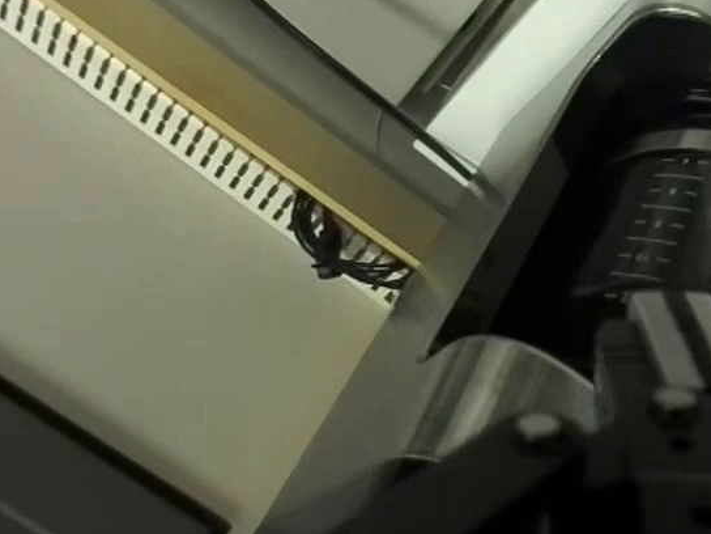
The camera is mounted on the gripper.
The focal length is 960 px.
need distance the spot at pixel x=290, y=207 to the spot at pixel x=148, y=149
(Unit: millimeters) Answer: approx 107 millimeters
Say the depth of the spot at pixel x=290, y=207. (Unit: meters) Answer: I'd estimate 0.718 meters.
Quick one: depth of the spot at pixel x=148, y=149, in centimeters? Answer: Looks like 71.3 centimeters.
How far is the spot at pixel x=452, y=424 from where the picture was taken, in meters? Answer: About 0.278 meters from the camera.
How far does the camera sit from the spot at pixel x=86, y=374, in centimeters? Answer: That's 64.0 centimeters.
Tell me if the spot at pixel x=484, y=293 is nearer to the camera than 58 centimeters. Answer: yes
